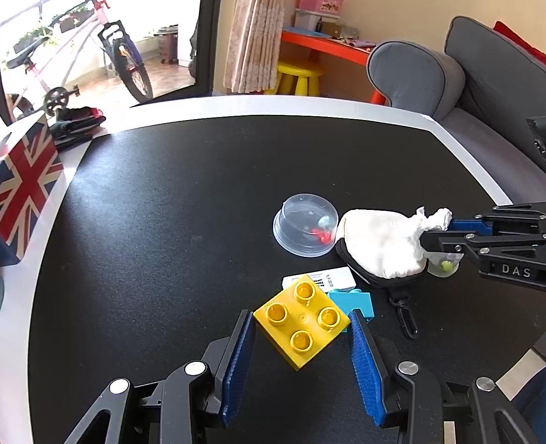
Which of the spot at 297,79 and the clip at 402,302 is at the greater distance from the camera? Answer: the spot at 297,79
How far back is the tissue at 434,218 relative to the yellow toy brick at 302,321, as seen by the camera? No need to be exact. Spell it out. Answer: four inches
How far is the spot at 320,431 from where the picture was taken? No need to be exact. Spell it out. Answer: five inches
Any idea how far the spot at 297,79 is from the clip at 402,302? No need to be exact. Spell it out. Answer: fifty-four inches
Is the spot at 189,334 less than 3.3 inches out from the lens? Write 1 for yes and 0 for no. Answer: 0
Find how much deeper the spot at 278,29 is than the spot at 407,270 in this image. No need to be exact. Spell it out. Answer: thirty-three inches
